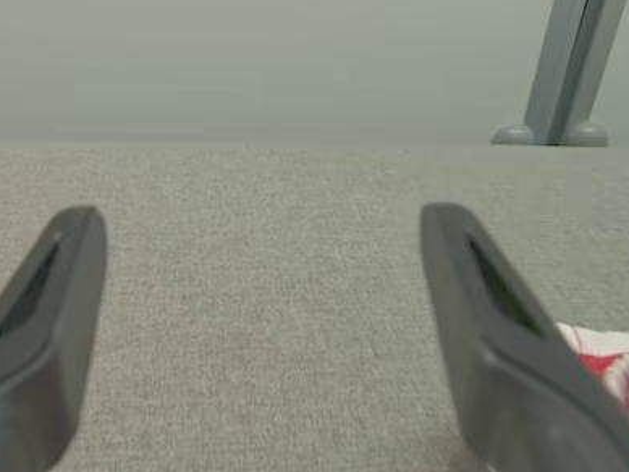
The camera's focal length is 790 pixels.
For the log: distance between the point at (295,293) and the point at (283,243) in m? Just about 0.034 m.
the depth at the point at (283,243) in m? I'd say 0.313 m.
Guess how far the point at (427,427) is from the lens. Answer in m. The depth is 0.237 m.
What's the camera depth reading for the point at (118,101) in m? Approximately 0.666 m.
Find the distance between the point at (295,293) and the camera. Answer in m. Depth: 0.285 m.
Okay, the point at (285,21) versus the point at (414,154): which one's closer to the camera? Should be the point at (414,154).
